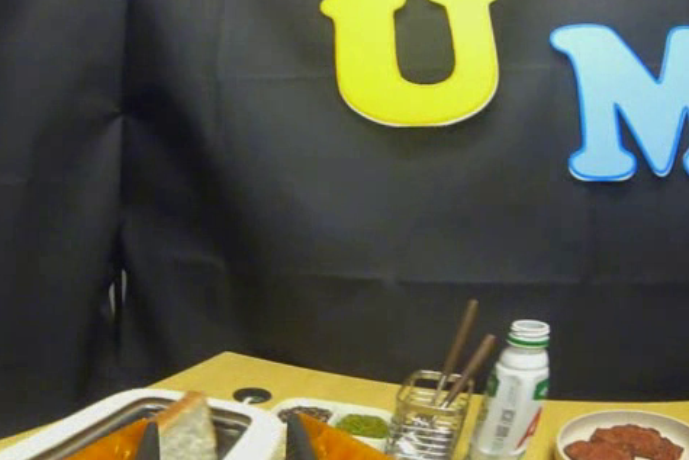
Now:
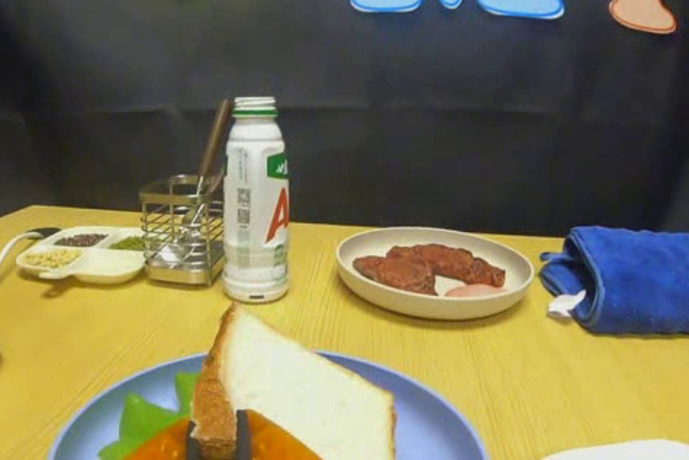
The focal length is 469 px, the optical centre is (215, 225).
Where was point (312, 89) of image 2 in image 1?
[528, 264]
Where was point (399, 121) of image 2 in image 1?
[605, 295]
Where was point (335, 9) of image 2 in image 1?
[552, 175]
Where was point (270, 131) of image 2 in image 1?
[540, 359]
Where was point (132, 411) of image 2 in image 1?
out of view
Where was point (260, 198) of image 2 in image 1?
[521, 417]
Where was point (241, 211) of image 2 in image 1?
[501, 427]
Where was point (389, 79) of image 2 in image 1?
[601, 252]
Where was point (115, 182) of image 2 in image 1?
[320, 341]
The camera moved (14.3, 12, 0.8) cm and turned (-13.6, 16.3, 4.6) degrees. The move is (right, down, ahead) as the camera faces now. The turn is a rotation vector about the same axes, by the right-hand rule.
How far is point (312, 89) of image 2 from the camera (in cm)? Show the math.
Same point in image 1: (528, 264)
Lens distortion: too large to triangulate
Estimated depth ~ 67.8 cm
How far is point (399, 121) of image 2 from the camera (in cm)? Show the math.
Same point in image 1: (605, 295)
Lens distortion: too large to triangulate
Estimated depth ~ 65.1 cm
